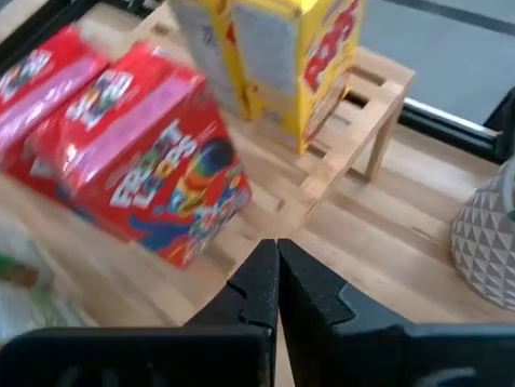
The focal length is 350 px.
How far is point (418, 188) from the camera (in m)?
0.409
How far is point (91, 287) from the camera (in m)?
0.244
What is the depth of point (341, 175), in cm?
25.9
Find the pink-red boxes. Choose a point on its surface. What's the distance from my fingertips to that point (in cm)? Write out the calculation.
Where the fingertips would meet: at (280, 251), depth ~ 10.9 cm
Pink-red boxes: at (153, 171), depth ~ 15.8 cm
Ahead = object depth - fingertip depth = 15.8 - 10.9 = 4.9 cm
Right of the fingertips ~ -5.2 cm
Down from the fingertips ~ -2.8 cm
Distance = sqrt(ahead**2 + right**2 + down**2) = sqrt(4.9**2 + (-5.2)**2 + (-2.8)**2) = 7.7 cm
